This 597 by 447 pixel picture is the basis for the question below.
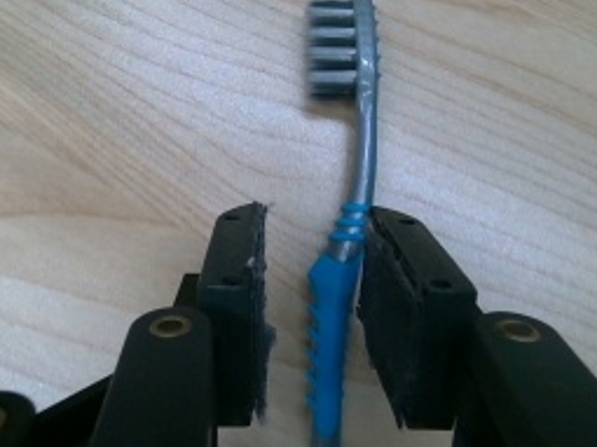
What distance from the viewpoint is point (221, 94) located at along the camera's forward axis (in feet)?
0.429

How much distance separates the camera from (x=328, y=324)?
0.095 meters

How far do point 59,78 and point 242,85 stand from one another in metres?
0.047

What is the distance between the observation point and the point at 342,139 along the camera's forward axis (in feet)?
0.428

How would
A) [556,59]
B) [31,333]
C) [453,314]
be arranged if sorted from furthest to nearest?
1. [556,59]
2. [31,333]
3. [453,314]

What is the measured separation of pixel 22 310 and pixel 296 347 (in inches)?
2.58

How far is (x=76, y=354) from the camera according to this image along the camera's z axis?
116 mm

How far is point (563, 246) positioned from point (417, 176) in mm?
40

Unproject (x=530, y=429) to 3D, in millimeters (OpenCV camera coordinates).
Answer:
(25, 23, 57)

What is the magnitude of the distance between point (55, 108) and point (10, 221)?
0.031m

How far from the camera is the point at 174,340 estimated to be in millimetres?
68

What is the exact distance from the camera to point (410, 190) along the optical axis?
129 mm

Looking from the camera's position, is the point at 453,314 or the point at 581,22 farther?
the point at 581,22

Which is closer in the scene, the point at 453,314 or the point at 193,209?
the point at 453,314

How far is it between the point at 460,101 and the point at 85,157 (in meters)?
0.097

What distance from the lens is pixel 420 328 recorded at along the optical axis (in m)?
0.076

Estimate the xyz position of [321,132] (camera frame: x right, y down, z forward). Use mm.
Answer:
(6, -23, 131)

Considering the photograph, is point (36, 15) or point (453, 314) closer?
point (453, 314)

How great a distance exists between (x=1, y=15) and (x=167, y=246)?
0.078 meters

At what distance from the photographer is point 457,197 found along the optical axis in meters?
0.130

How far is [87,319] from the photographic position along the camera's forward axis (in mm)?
118

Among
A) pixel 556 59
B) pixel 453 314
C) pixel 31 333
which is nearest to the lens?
pixel 453 314

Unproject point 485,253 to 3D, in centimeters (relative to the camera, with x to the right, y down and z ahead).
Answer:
(4.6, 0.8, 12.7)
